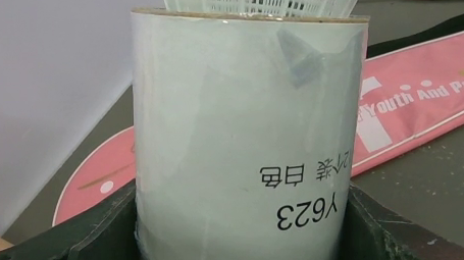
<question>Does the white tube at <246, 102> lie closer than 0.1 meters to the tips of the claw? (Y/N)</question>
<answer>Y</answer>
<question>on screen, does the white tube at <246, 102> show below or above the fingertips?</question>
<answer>above</answer>
